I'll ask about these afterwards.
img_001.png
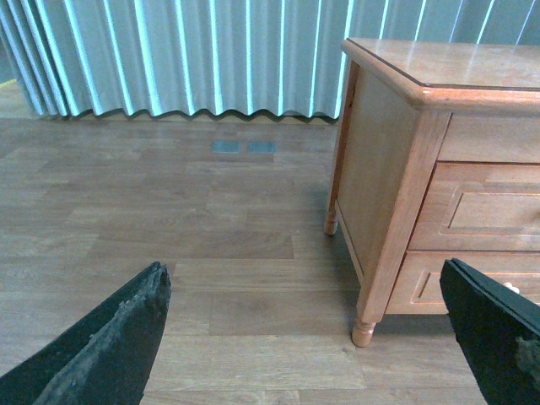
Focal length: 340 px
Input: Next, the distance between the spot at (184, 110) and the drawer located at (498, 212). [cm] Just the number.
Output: 165
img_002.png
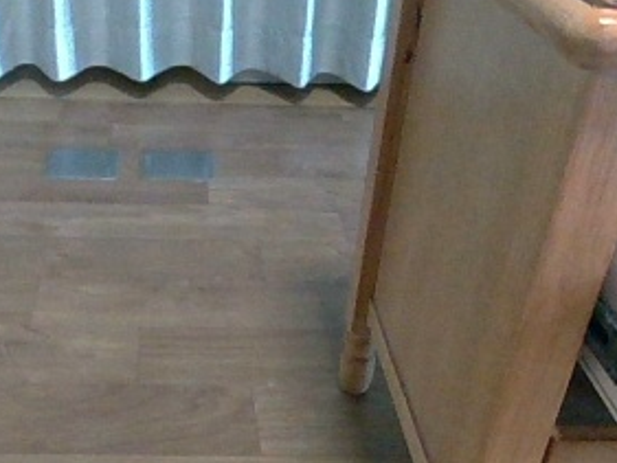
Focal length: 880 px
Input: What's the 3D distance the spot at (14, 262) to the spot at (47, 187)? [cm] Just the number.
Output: 25
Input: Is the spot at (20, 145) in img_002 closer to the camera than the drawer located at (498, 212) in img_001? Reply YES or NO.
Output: NO
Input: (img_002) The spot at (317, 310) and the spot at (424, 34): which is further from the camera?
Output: spot at (317, 310)
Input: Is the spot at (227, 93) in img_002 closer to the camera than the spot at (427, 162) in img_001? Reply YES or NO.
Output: NO
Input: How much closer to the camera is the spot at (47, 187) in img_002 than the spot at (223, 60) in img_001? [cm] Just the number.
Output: 27
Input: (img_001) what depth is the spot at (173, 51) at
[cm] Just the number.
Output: 163
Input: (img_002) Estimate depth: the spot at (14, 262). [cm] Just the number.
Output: 118
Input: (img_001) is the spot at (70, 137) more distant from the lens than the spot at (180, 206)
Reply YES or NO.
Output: YES
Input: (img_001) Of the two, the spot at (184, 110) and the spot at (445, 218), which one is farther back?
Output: spot at (184, 110)
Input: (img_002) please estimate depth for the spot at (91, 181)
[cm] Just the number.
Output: 145
